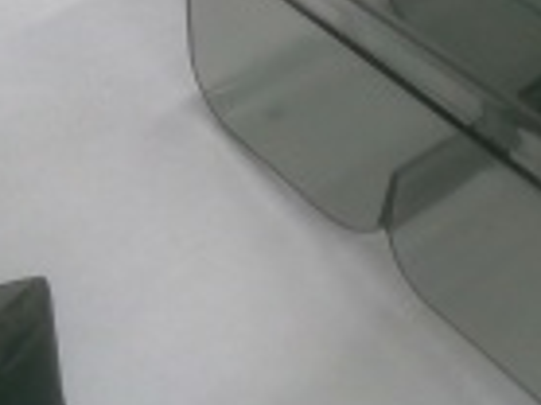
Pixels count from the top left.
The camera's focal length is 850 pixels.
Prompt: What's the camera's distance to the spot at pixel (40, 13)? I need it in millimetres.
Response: Looks like 205 millimetres.

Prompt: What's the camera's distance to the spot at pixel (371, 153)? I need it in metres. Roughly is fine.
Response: It's 0.15 metres away.

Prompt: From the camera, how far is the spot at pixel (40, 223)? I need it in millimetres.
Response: 169 millimetres.

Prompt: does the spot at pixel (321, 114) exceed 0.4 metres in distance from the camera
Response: No.

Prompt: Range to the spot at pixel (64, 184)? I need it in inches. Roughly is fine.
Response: 7 inches from the camera.

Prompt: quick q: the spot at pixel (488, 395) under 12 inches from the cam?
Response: Yes.

